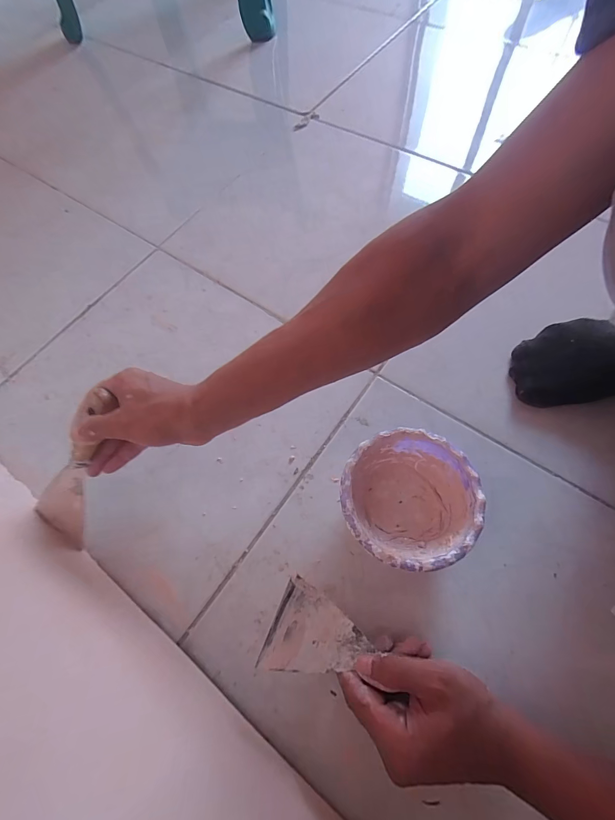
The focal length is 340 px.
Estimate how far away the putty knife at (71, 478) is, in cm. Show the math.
Opposite edges: (103, 387), (66, 540)
Real size parallel to the image plane ~ 15.6 cm
Size in pixels = sqrt((103 - 66)**2 + (540 - 387)**2) = 157 px
Distance = focal length * real size / size in pixels = 340 * 15.6 / 157 = 33.8 cm
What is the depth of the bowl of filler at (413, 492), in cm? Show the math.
Opposite edges: (340, 500), (486, 500)
Real size parallel to the image plane ~ 14.7 cm
Size in pixels = 486 - 340 = 146 px
Distance = focal length * real size / size in pixels = 340 * 14.7 / 146 = 34.2 cm
